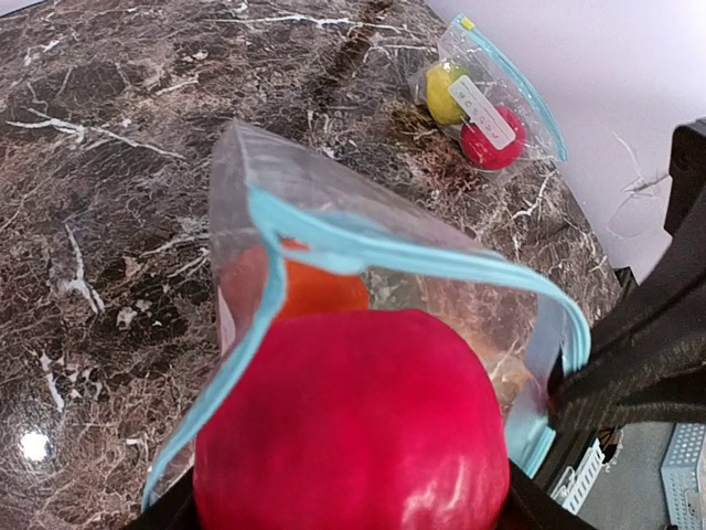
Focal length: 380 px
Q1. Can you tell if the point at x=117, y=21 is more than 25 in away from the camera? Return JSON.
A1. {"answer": false}

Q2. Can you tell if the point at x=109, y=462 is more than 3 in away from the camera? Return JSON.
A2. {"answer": true}

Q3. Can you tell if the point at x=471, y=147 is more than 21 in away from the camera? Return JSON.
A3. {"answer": false}

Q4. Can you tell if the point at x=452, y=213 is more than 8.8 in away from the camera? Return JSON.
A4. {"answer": true}

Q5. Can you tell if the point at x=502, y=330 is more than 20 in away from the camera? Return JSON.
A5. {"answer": false}

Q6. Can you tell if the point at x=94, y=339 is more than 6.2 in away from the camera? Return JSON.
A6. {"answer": true}

